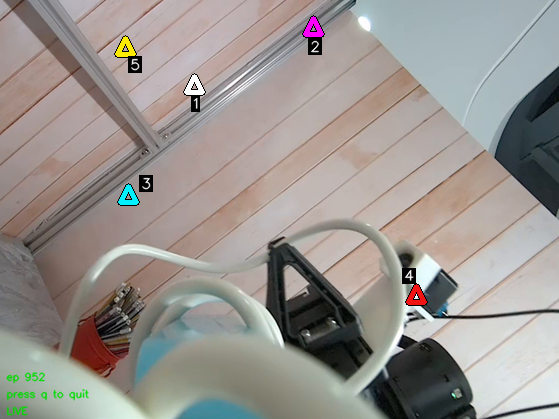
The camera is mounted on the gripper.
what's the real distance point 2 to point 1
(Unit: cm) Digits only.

31.0

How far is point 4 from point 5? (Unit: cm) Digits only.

57.2

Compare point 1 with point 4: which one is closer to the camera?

point 4

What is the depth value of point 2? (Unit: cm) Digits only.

88.2

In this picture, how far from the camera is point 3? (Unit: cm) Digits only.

82.4

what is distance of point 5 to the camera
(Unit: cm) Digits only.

59.9

